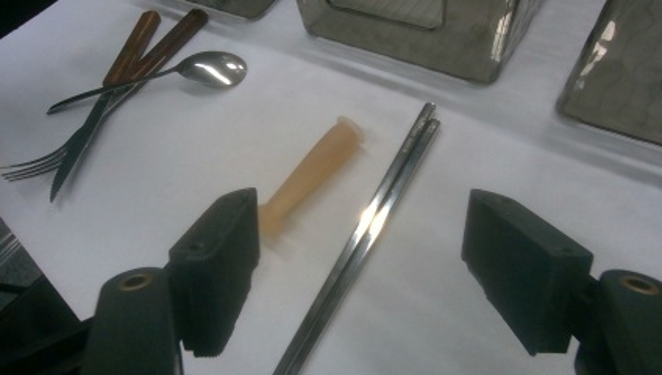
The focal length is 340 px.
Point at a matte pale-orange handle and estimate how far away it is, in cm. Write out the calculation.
Location: (313, 172)
Opposite edges: (296, 167), (319, 188)
Size in pixels = sqrt((319 - 296)^2 + (188 - 167)^2) = 31 px
True size: about 1.8 cm
Distance from the camera = focal length * true size / size in pixels = 340 * 1.8 / 31 = 19.7 cm
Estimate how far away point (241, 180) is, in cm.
21.2
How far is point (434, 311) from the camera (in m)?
0.15
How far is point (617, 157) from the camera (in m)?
0.17
